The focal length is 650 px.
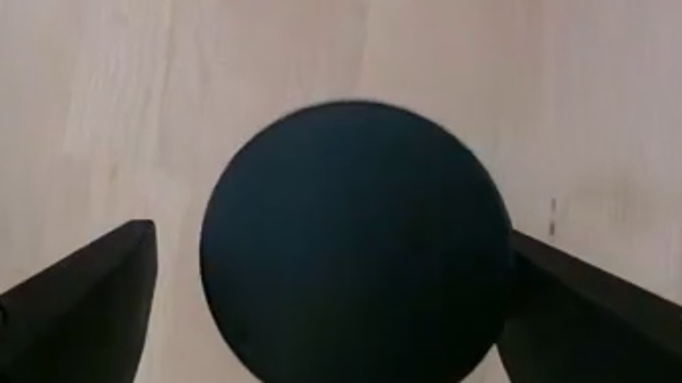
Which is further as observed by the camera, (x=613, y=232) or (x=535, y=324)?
(x=613, y=232)

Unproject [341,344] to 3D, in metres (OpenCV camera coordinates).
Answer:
(0.000, 0.022, 0.096)

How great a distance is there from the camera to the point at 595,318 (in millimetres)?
81

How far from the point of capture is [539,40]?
0.647 ft

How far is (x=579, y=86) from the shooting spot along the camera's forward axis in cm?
19.6

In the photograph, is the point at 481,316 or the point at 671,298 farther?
the point at 671,298

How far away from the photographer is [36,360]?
0.205 feet

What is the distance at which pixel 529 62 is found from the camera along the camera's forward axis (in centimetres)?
19.7

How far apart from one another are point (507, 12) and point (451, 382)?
0.14 meters

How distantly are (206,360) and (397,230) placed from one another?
12.1 cm

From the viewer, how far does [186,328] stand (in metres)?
0.20

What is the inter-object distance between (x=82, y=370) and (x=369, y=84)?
14.1cm

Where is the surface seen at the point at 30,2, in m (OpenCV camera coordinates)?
(-0.107, -0.065, 0.206)

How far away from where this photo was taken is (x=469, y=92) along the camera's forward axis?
7.77 inches

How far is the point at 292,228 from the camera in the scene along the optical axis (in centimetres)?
9.7

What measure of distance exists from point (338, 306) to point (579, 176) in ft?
0.40

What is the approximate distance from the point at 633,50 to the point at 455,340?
0.14 metres

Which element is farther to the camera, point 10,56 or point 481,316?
point 10,56

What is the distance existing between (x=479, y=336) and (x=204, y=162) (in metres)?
0.12

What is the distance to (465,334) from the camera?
9.5 cm

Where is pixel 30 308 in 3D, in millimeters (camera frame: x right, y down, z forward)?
(-35, 13, 70)
